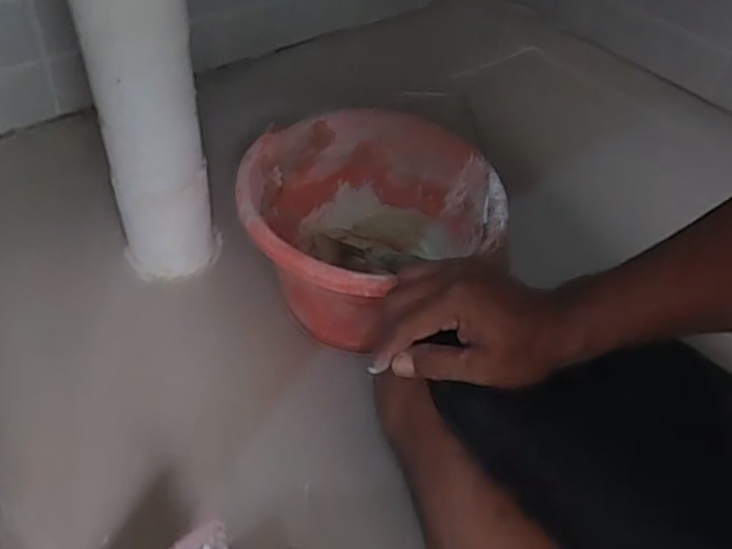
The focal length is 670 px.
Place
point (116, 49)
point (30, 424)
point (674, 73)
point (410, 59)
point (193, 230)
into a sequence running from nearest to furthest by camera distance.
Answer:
point (116, 49) < point (30, 424) < point (193, 230) < point (674, 73) < point (410, 59)

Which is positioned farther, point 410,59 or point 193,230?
point 410,59

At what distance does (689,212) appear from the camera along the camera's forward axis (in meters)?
1.079

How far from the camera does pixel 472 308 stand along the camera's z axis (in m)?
0.471

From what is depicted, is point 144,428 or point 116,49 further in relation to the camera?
point 144,428

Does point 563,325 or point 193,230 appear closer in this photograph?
point 563,325

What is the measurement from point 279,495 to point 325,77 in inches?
29.13

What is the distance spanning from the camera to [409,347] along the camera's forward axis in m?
0.494

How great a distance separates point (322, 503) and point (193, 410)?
0.144 meters

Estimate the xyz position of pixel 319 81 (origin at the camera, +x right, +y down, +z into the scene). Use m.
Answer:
(-0.078, -0.329, 1.119)

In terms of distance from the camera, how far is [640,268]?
47.9 centimetres

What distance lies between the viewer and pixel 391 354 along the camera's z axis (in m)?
0.502

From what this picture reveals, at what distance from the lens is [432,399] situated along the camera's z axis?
49.3 centimetres

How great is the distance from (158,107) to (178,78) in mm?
31

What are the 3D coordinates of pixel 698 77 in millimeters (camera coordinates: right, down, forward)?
(534, -316, 1052)

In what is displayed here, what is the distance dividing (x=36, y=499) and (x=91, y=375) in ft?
0.350

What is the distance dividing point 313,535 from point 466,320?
0.229m

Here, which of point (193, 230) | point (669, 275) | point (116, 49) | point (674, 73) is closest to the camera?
point (669, 275)

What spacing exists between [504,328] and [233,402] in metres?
0.290

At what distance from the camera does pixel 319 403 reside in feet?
2.141

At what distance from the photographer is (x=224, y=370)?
66.1 centimetres

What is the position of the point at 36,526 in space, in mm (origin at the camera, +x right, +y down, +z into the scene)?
(-257, 195, 545)

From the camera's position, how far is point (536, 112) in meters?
1.143
